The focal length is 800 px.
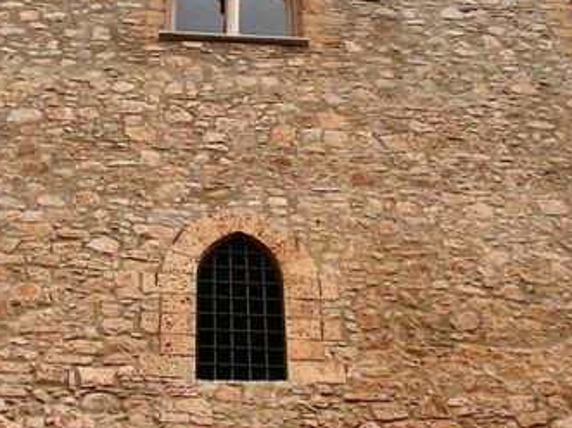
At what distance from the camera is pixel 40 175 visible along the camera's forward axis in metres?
6.53

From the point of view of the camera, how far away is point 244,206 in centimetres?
663

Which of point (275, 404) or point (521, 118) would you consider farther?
point (521, 118)

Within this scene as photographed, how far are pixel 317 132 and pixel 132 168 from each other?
5.52 feet

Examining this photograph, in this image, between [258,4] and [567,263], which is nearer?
[567,263]

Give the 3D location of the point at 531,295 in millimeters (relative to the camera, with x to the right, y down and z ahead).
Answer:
(1930, 637, 6683)

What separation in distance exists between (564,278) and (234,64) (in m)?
3.37

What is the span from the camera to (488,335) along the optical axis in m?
6.45

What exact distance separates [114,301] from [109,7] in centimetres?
312

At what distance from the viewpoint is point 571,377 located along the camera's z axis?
20.9 ft

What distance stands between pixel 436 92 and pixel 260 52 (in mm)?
1694

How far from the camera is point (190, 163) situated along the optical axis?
678cm

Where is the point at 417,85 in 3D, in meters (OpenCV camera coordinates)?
(1.23, -1.22, 7.64)

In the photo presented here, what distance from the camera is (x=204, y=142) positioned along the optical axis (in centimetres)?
691

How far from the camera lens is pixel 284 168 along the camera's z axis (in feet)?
22.6

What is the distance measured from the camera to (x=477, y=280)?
668 cm

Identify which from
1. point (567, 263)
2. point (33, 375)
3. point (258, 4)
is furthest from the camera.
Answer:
point (258, 4)

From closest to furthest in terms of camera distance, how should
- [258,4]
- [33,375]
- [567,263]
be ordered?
[33,375], [567,263], [258,4]

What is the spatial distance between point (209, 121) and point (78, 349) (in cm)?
233

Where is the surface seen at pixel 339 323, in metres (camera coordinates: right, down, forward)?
(0.40, 0.83, 6.27)

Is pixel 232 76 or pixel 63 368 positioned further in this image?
pixel 232 76

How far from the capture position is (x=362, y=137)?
721 centimetres

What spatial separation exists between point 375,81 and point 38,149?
317 cm
